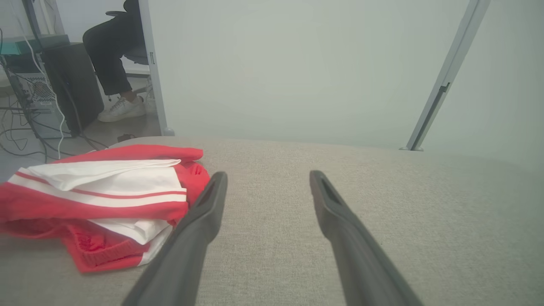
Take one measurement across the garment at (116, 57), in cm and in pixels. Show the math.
Real span ~ 41.7 cm
Edges: (110, 20), (122, 91)
Apparent span = sqrt((122 - 110)**2 + (91 - 20)**2) = 72 px
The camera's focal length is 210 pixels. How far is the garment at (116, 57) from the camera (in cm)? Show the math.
Depth = focal length * real span / apparent span = 210 * 41.7 / 72 = 121.6 cm
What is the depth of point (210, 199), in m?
0.09
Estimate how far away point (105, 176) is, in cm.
20.4
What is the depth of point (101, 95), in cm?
145.7
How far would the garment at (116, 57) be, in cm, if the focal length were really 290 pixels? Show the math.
Depth = focal length * real span / apparent span = 290 * 41.7 / 72 = 168.0 cm
